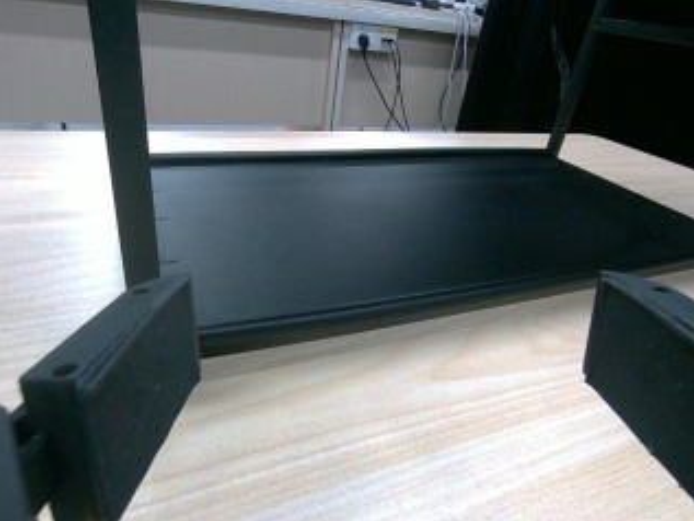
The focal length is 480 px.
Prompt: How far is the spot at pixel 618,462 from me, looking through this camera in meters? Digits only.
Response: 0.146

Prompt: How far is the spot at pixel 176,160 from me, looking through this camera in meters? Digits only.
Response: 0.309

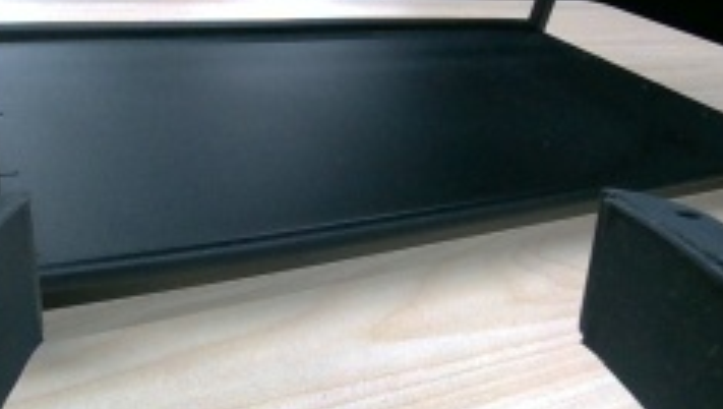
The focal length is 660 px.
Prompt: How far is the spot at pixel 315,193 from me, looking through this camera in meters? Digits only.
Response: 0.224

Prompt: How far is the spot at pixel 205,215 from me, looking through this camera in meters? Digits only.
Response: 0.199

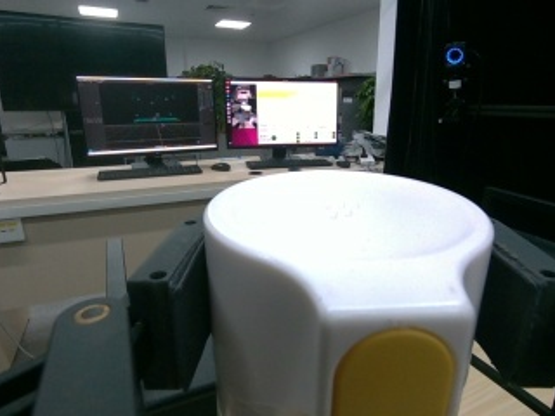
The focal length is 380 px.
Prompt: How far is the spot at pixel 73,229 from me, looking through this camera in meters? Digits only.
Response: 1.365

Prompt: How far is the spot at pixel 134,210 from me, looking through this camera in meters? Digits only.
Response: 1.423

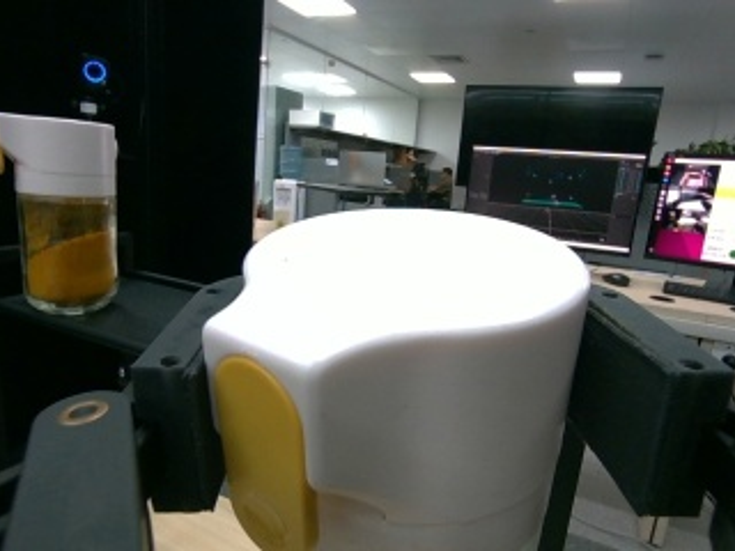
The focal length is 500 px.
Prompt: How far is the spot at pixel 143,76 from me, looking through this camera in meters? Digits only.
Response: 1.410

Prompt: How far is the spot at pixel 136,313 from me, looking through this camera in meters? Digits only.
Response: 0.346

